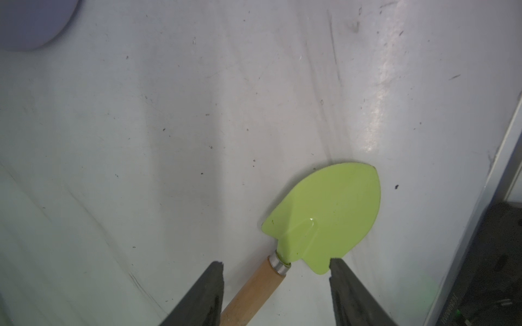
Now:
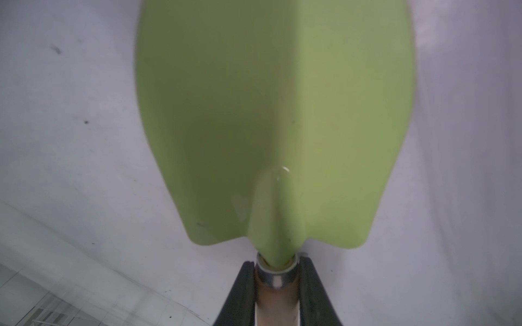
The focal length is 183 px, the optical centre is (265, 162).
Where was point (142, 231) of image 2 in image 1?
[185, 238]
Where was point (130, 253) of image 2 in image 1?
[161, 256]
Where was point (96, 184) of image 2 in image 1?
[178, 203]
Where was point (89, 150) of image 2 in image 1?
[189, 185]
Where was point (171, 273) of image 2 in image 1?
[183, 277]
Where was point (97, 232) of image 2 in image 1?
[147, 236]
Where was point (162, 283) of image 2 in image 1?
[168, 290]
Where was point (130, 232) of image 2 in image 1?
[175, 238]
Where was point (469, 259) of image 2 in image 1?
[355, 264]
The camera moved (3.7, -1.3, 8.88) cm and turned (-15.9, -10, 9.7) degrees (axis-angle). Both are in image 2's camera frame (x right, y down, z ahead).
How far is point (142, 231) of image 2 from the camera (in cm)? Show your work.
Same point in image 1: (185, 238)
Lens distortion: small
Corrected for the turn = (185, 238) rotated by (15.9, 10, -9.7) degrees = (233, 189)
Shift in x = 233 − 142 = 91 px
Pixels from centre = 233 − 265 = -32 px
Depth = (focal length × move right − pixels from centre × move ahead) ÷ shift = (183 × 3.7 − (-32) × 8.88) ÷ 91 = (677.1 − (-284.16)) ÷ 91 = 961.26 ÷ 91 = 10.6 cm
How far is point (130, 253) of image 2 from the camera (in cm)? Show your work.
Same point in image 1: (161, 256)
Lens distortion: small, but non-square pixels can throw off triangulation
Estimated depth ≈ 12.8 cm
